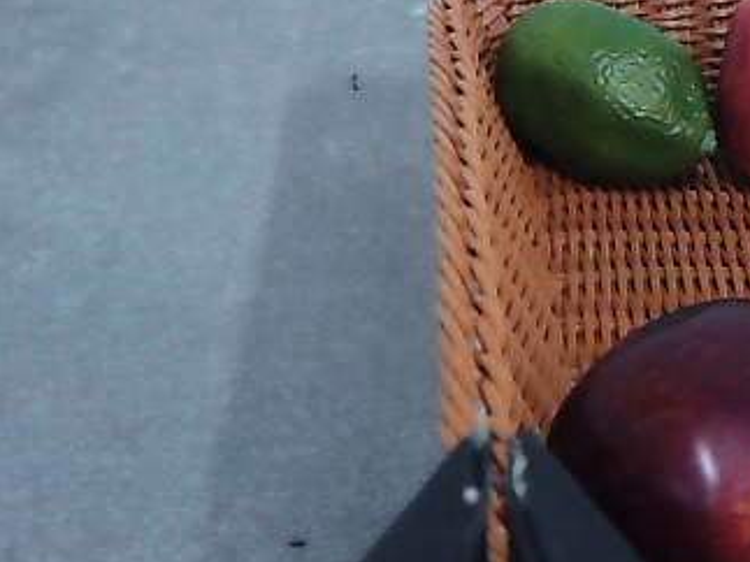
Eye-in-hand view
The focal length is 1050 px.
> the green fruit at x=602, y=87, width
Something like 5.7 cm.
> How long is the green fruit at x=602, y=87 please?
I'd say 8.2 cm.
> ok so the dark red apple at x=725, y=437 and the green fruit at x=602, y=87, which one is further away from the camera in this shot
It's the green fruit.
